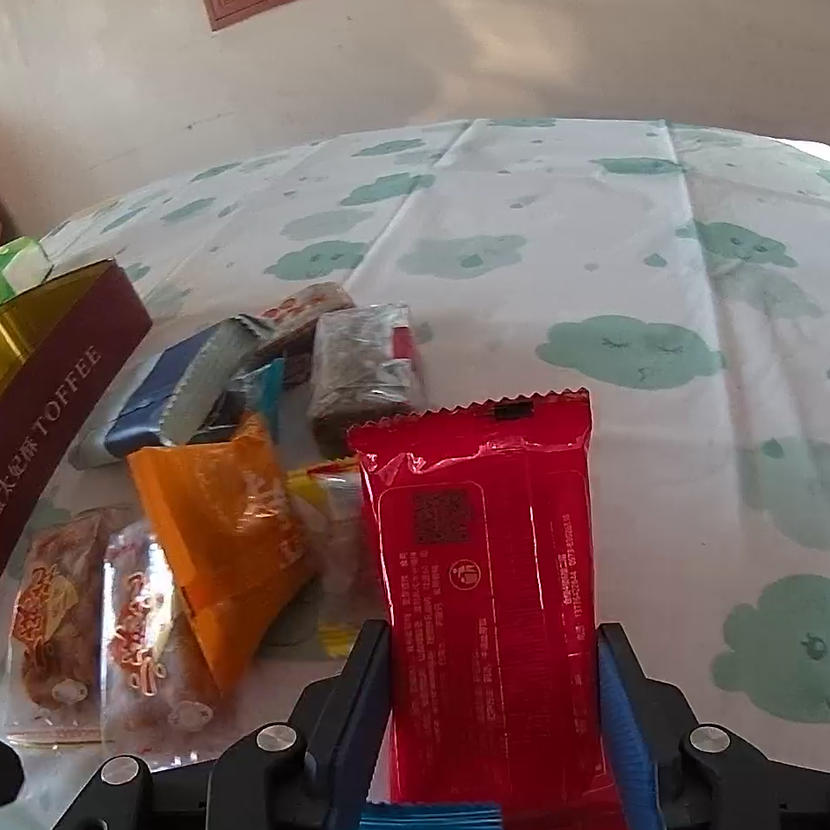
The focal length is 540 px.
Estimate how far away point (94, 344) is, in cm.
23.0
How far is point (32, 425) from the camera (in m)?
0.19
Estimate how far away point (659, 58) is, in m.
0.75
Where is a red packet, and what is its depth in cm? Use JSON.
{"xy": [476, 496], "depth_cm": 12.2}
